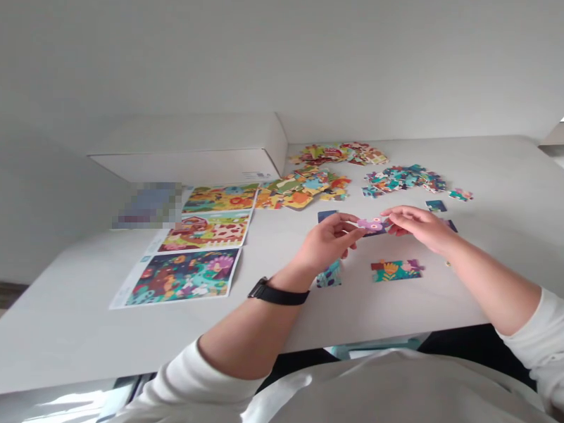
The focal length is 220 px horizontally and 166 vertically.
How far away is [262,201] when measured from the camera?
1.983 ft

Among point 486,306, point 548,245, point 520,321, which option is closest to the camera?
point 520,321

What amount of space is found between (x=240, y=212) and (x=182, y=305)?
0.825 feet

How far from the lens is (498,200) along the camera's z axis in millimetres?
393

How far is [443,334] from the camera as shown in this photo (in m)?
0.455

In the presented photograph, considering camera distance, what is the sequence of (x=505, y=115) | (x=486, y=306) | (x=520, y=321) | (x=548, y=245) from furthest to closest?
(x=505, y=115)
(x=548, y=245)
(x=486, y=306)
(x=520, y=321)

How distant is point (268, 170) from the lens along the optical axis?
64.1 cm

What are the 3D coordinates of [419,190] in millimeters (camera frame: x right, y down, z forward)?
(333, -76, 491)

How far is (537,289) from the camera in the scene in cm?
20.2

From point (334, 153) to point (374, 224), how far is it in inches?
15.58

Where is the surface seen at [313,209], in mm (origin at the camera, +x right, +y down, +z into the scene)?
(71, -6, 549)

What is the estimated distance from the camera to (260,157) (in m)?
0.646

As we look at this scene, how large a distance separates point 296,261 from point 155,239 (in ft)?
1.240

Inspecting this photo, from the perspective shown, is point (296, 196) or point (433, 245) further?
point (296, 196)

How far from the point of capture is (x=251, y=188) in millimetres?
658

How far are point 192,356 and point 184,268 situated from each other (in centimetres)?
23.4

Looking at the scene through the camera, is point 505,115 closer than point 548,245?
No

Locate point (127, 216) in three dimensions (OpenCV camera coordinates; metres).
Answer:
(-0.314, 0.016, 0.677)

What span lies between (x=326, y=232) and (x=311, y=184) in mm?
258

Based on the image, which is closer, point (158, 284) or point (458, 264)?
point (458, 264)

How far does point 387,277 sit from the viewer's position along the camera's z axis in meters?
0.369

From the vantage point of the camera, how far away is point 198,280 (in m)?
0.500

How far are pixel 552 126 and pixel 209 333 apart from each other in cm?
114.7
